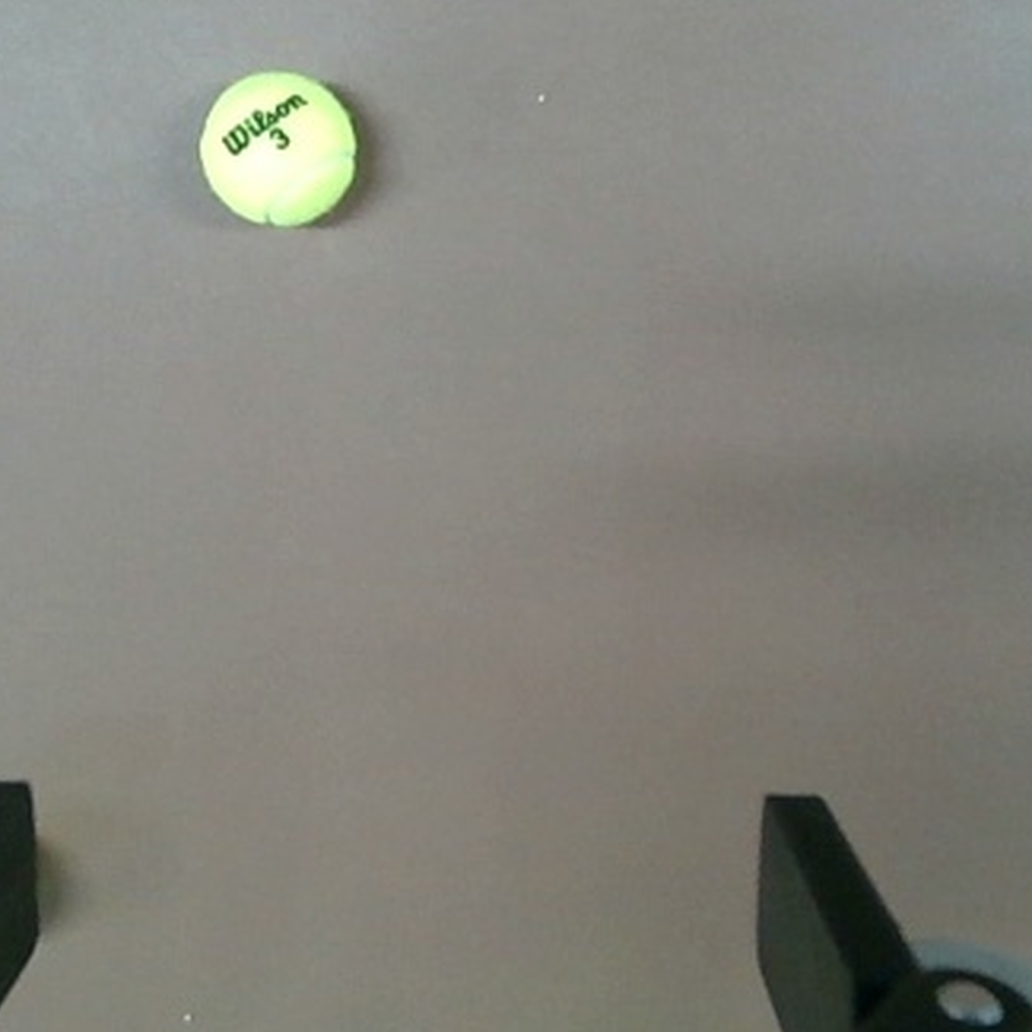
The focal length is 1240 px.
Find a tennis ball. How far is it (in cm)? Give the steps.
Location: (281, 131)
Opposite edges: (201, 149), (354, 149)
Apparent span = 354 - 201 = 153 px
True span ≈ 6.7 cm
Depth = focal length * true span / apparent span = 1240 * 6.7 / 153 = 54.3 cm
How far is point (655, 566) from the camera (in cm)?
62.5
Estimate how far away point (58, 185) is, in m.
0.597
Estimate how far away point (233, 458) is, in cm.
61.9
